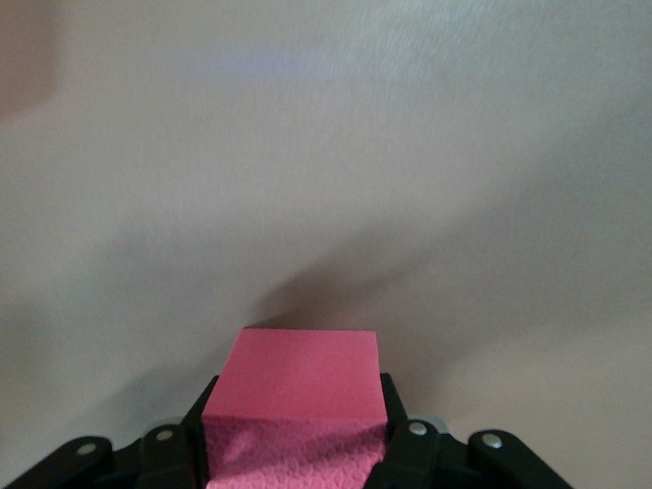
**Judging from the image, how far is pixel (64,167) from the red cube at (295,408)?
[1] 0.04 meters [2] 0.13 meters [3] 0.02 meters [4] 0.07 meters**
[2] 0.13 meters

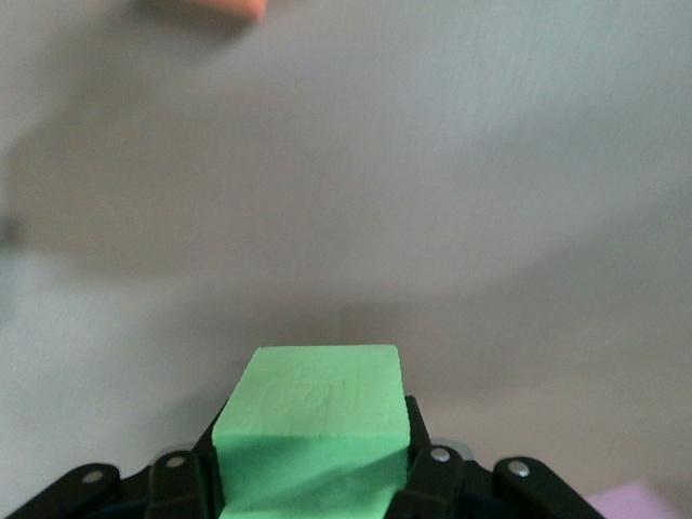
**Judging from the image, how far is pixel (543,67) from the green block at (310,417)?
[1] 0.06 meters [2] 0.37 meters [3] 0.11 meters [4] 0.20 meters**
[4] 0.20 meters

